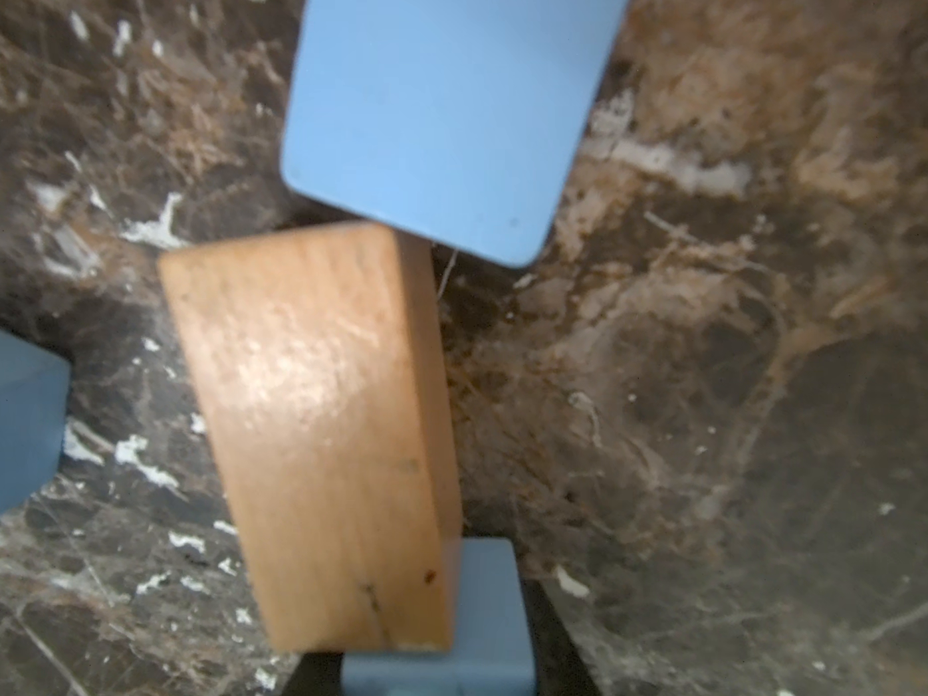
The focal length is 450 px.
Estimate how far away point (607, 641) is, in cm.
10.2
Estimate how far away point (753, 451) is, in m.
0.09
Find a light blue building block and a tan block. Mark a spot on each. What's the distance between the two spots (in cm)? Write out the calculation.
Light blue building block: at (452, 55), depth: about 4.4 cm
Tan block: at (306, 310), depth: about 5.4 cm
Gap in the image plane: about 2.8 cm
Depth gap = 5.4 - 4.4 = 1.0 cm
Distance = sqrt(gap in the image plane^2 + depth gap^2) = sqrt(2.8^2 + 1.0^2) = 3.0 cm
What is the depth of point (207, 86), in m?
0.07
